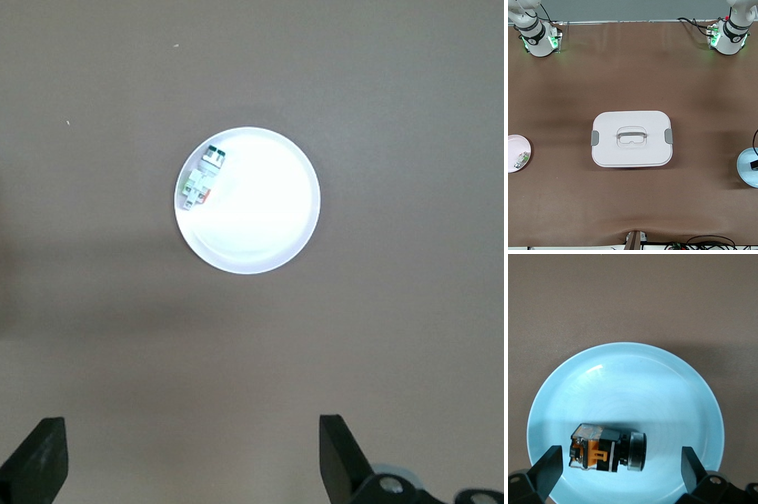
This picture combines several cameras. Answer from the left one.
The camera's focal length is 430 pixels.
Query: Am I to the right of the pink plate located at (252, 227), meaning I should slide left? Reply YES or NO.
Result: NO
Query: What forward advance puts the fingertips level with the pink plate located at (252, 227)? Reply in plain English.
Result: The fingertips would draw even with the pink plate located at (252, 227) after a forward move of 41.1 cm.
